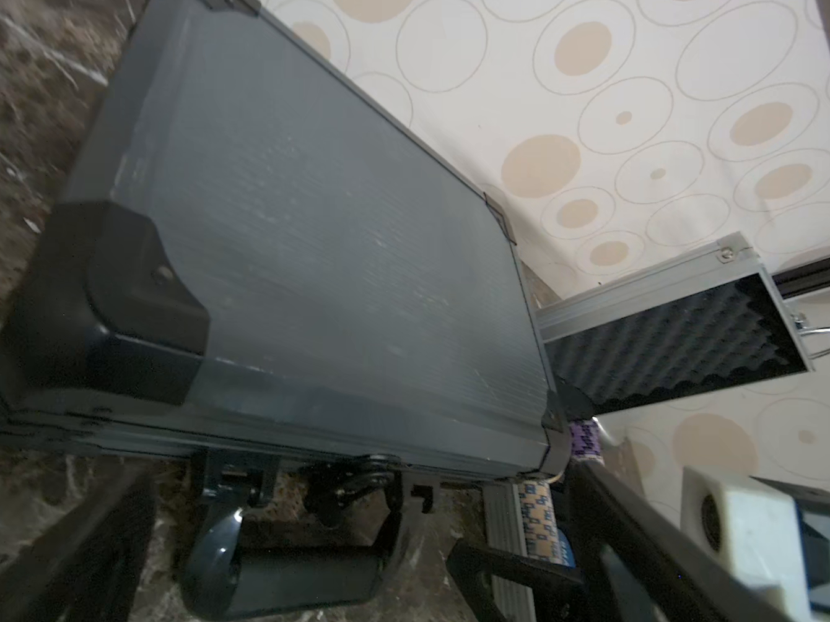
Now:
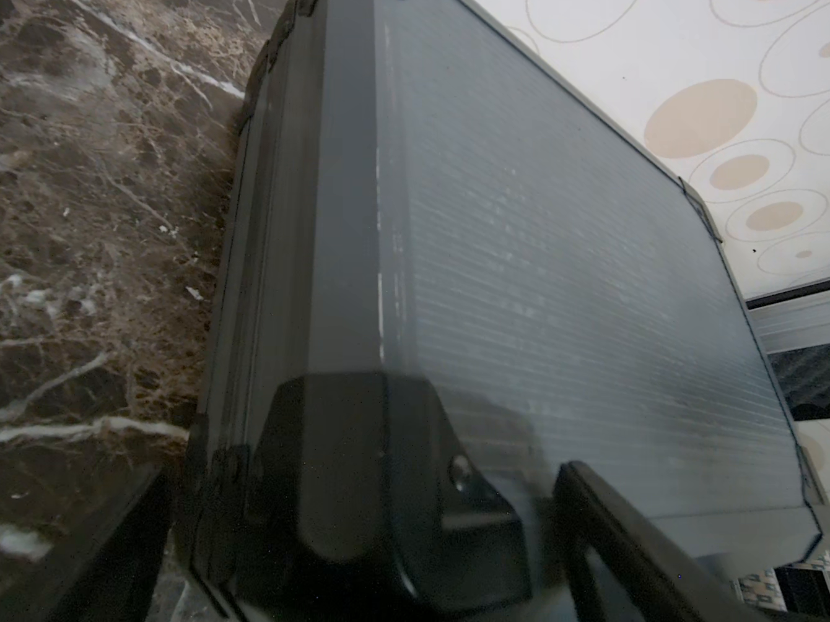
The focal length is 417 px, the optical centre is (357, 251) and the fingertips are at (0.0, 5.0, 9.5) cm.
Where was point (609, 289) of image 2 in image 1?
[363, 236]
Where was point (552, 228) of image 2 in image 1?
[313, 183]
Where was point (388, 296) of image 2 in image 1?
[130, 166]
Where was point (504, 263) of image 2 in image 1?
[256, 186]
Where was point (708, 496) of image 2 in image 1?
[426, 381]
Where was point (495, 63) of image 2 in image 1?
[292, 70]
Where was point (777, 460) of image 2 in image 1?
[521, 391]
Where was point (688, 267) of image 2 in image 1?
[468, 249]
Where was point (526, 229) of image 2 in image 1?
[288, 174]
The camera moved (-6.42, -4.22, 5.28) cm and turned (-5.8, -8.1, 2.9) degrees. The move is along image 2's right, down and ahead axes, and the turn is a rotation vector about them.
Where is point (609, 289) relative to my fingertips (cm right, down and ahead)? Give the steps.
In image 1: (363, 236)
Lens distortion: small
Corrected for the turn = (363, 236) rotated by (5.8, 8.1, -2.9) degrees = (421, 191)
Shift in x = 421 - 609 = -188 px
Pixels from centre = 421 - 357 = 64 px
Depth = (focal length × move right - pixels from centre × move ahead) / shift = (417 × (-6.42) - 64 × 5.28) / (-188) = (-2677.14 - 337.92) / (-188) = -3015.06 / (-188) = 16.0 cm
Right of the camera = (x - centre x) × depth / focal length = (609 - 357) × 16.0 / 417 = 9.7 cm
Down from the camera = (y - centre y) × depth / focal length = (289 - 251) × 16.0 / 417 = 1.5 cm
From the fingertips = (right, down, depth) - fingertips = (9.7, 1.5, 16.0) - (0.0, 5.0, 9.5) = (9.7, -3.5, 6.5) cm
Between the fingers? no
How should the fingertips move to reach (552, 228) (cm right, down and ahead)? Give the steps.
In image 1: (313, 183)
Lens distortion: small
Corrected for the turn = (313, 183) rotated by (5.8, 8.1, -2.9) degrees = (367, 140)
Shift in x = 367 - 552 = -185 px
Pixels from centre = 367 - 357 = 10 px
Depth = (focal length × move right - pixels from centre × move ahead) / shift = (417 × (-6.42) - 10 × 5.28) / (-185) = (-2677.14 - 52.8) / (-185) = -2729.94 / (-185) = 14.8 cm
Right of the camera = (x - centre x) × depth / focal length = (552 - 357) × 14.8 / 417 = 6.9 cm
Down from the camera = (y - centre y) × depth / focal length = (228 - 251) × 14.8 / 417 = -0.8 cm
From the fingertips = (right, down, depth) - fingertips = (6.9, -0.8, 14.8) - (0.0, 5.0, 9.5) = (6.9, -5.8, 5.3) cm
Between the fingers? no
